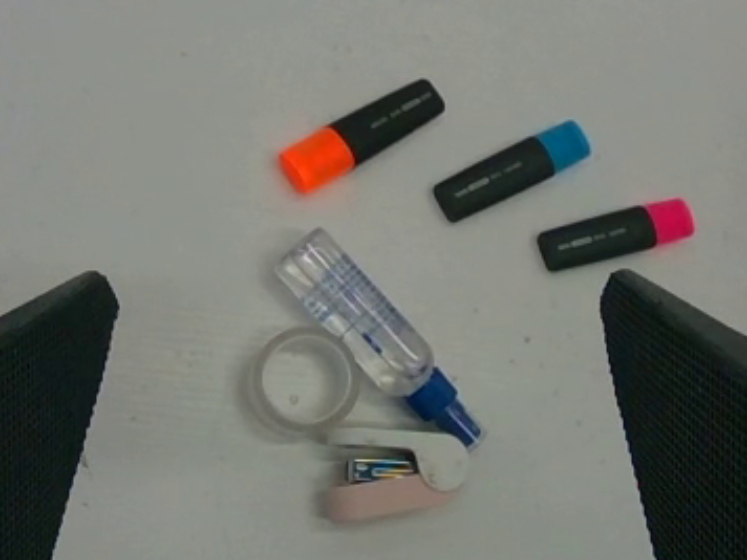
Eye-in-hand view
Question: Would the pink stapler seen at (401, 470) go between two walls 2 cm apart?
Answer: No.

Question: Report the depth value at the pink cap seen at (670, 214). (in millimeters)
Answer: 494 mm.

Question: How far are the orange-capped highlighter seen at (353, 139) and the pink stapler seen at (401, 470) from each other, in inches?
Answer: 6.7 in.

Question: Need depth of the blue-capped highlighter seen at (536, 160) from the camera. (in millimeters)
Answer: 473 mm.

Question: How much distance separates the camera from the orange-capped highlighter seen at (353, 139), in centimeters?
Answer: 43.5 cm.

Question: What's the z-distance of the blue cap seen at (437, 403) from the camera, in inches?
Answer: 15.4 in.

